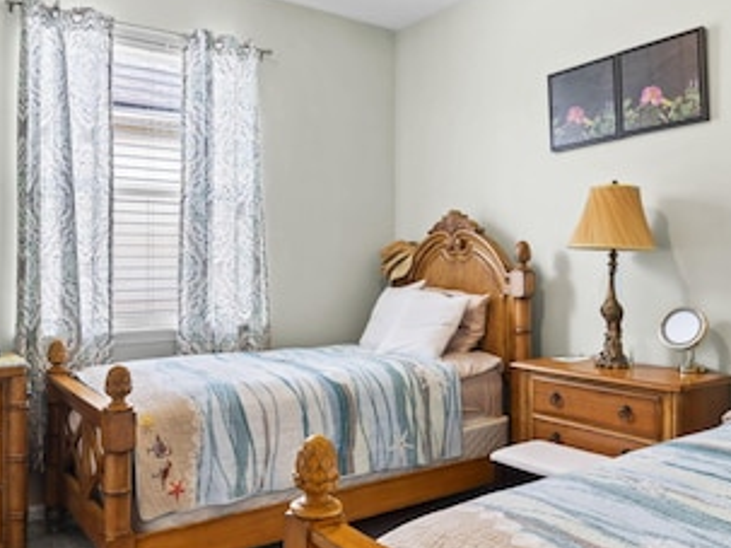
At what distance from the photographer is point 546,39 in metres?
3.63

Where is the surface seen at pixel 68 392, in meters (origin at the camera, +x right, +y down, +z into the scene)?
(-1.20, 0.48, 2.86)

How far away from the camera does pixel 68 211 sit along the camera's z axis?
3.30 metres

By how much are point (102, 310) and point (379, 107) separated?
2175 mm

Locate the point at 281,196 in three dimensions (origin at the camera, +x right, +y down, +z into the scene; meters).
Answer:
(-0.50, -0.45, 4.11)

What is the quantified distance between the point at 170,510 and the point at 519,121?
2.58 m

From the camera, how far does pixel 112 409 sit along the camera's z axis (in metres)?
2.35

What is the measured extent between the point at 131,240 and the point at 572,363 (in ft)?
7.42

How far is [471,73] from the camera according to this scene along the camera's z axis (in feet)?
13.4

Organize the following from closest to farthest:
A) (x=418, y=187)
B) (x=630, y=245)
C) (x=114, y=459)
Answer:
(x=114, y=459) < (x=630, y=245) < (x=418, y=187)

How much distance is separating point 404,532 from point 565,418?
6.04ft

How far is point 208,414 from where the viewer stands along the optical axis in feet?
8.56

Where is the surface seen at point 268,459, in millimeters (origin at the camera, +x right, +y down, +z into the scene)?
(-371, 708, 2718)

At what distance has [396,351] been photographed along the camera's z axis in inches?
141

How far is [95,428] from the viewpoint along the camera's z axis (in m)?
2.61

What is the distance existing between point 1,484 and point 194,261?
1403 mm

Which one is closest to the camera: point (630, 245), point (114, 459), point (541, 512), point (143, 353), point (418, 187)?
point (541, 512)

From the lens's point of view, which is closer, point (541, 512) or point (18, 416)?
point (541, 512)

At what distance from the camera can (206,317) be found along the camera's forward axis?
3.76 m

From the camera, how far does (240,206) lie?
388 centimetres

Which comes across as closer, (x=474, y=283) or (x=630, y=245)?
(x=630, y=245)

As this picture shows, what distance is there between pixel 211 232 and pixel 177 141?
20.5 inches
